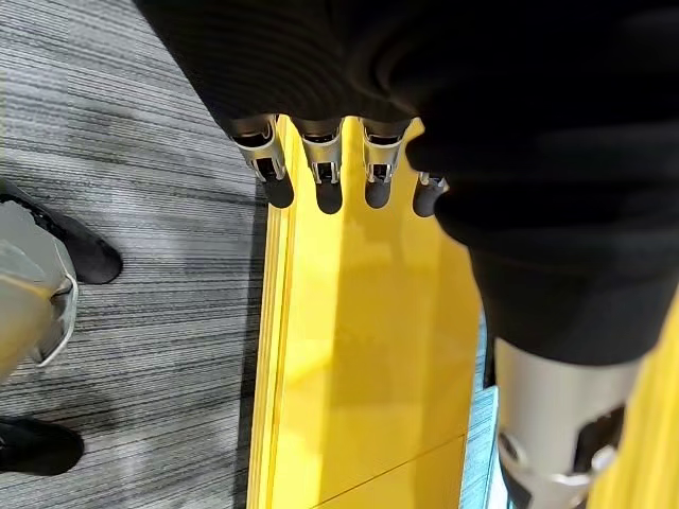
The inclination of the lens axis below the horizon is 55 deg.
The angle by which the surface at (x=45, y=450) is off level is 17 deg.
